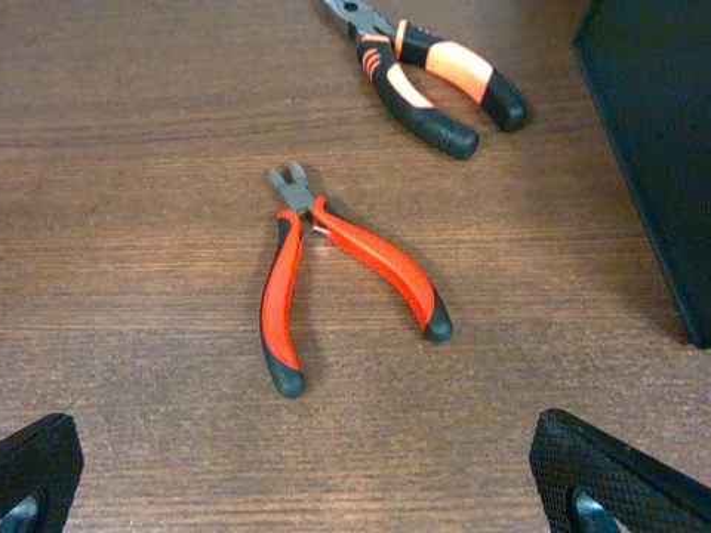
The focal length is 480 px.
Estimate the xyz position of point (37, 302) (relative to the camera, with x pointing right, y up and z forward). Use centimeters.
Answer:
(-14.3, -1.6, 20.2)

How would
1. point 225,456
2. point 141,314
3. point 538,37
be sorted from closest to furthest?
1. point 225,456
2. point 141,314
3. point 538,37

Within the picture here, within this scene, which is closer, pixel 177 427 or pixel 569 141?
pixel 177 427

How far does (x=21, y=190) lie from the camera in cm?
23.2

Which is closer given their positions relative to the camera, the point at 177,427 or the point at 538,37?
the point at 177,427

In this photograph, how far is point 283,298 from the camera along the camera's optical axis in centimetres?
19.3

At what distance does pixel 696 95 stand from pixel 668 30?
3.6 cm

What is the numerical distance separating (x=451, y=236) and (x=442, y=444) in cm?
9.0

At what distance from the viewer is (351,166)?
24.0cm

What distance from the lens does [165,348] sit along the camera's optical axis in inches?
7.63

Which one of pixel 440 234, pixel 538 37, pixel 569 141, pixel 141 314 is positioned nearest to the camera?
pixel 141 314

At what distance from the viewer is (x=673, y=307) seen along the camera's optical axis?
20.6 centimetres

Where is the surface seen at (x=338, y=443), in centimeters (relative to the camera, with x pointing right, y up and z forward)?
(-0.7, -6.6, 17.8)

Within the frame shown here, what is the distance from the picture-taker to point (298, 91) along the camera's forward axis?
26.6 centimetres

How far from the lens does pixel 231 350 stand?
0.637 feet

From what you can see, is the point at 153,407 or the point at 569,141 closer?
the point at 153,407

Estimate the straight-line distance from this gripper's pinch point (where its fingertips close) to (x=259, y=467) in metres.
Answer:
0.09

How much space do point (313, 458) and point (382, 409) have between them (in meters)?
0.03

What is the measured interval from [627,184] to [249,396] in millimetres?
196

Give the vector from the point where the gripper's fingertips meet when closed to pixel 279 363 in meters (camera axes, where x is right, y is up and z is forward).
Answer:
(-0.019, -0.002, 0.084)

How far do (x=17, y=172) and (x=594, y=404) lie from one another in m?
0.29

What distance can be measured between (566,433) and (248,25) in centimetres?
29.2

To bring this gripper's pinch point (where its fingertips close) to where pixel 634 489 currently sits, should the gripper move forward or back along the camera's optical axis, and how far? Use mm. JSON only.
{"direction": "back", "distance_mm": 23}

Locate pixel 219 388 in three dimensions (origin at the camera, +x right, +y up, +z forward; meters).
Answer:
(-0.054, -0.049, 0.186)

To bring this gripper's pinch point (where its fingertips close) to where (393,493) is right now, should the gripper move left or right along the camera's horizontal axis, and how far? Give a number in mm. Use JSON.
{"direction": "right", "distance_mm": 23}

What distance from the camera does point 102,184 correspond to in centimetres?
23.4

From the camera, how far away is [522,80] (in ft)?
0.88
